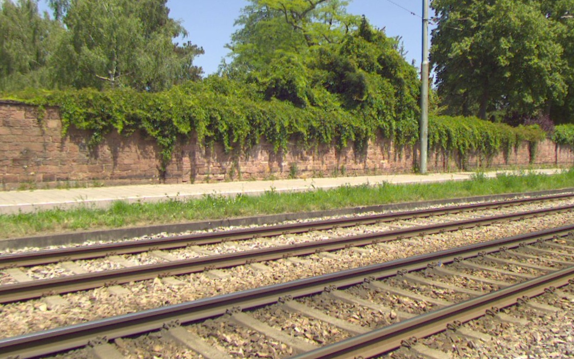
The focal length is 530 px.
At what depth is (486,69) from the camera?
3709 cm

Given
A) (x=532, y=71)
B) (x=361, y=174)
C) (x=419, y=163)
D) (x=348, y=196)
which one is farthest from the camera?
(x=532, y=71)

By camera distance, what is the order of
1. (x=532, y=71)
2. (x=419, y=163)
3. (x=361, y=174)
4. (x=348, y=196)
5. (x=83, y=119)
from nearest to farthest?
(x=348, y=196) → (x=83, y=119) → (x=361, y=174) → (x=419, y=163) → (x=532, y=71)

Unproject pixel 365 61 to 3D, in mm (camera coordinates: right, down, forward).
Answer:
(3243, -4727, 22010)

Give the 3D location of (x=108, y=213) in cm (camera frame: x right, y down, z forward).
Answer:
(-303, 56, 902)

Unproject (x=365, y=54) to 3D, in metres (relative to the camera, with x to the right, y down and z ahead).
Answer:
(3.26, -5.01, 22.09)

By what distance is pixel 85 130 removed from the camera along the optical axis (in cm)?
1377

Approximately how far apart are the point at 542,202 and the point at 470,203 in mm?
2560

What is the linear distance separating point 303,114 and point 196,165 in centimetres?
462

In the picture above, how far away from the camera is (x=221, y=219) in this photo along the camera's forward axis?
31.4ft

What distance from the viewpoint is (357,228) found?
10.3 metres

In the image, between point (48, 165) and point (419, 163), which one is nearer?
point (48, 165)

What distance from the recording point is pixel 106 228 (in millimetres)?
8259

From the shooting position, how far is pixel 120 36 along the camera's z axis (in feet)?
92.5

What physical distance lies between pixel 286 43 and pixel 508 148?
643 inches

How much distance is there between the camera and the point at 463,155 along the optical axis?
27260 millimetres

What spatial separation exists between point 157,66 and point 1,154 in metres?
18.8

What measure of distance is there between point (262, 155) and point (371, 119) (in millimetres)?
5791

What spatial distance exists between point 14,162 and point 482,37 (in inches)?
1301

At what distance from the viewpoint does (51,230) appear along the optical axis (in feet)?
25.8

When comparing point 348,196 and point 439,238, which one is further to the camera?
point 348,196

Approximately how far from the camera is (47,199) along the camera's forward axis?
11403 mm
